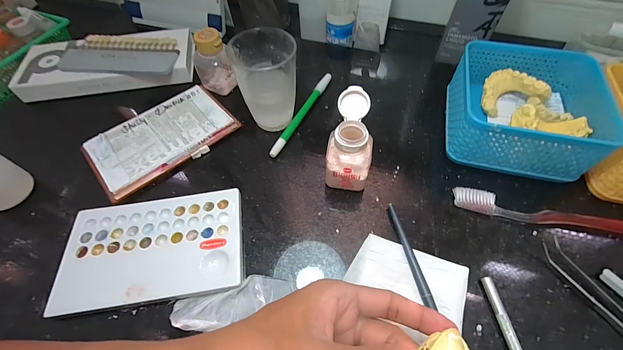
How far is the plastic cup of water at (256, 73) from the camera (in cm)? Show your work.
Edges: (245, 30), (282, 130)
Actual span across the view: about 11.7 cm
Apparent span = sqrt((282 - 245)^2 + (130 - 30)^2) = 107 px
Focal length: about 290 px
Depth = focal length * actual span / apparent span = 290 * 11.7 / 107 = 31.7 cm
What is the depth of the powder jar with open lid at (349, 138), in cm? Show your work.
Edges: (358, 85), (343, 190)
Actual span across the view: about 10.2 cm
Apparent span = sqrt((358 - 343)^2 + (190 - 85)^2) = 106 px
Depth = focal length * actual span / apparent span = 290 * 10.2 / 106 = 27.9 cm
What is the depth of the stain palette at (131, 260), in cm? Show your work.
Edges: (58, 266), (242, 240)
Actual span across the view: about 16.7 cm
Apparent span = sqrt((242 - 58)^2 + (266 - 240)^2) = 186 px
Depth = focal length * actual span / apparent span = 290 * 16.7 / 186 = 26.0 cm
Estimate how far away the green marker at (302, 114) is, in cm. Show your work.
Edges: (330, 73), (271, 157)
Actual span across the view: about 12.4 cm
Apparent span = sqrt((330 - 271)^2 + (157 - 73)^2) = 103 px
Depth = focal length * actual span / apparent span = 290 * 12.4 / 103 = 34.9 cm
